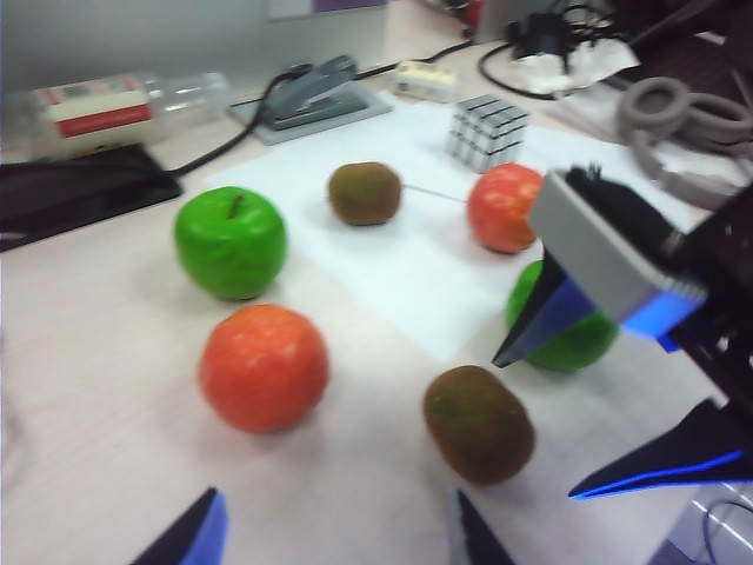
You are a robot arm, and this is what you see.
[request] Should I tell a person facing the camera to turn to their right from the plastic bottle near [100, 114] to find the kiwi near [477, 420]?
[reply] No.
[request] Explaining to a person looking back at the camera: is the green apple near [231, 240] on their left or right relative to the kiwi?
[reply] Right.
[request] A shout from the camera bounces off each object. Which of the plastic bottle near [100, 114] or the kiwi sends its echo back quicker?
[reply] The kiwi.
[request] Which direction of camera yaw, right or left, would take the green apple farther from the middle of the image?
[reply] Right.
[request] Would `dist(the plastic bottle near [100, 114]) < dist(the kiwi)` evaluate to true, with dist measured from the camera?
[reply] No.
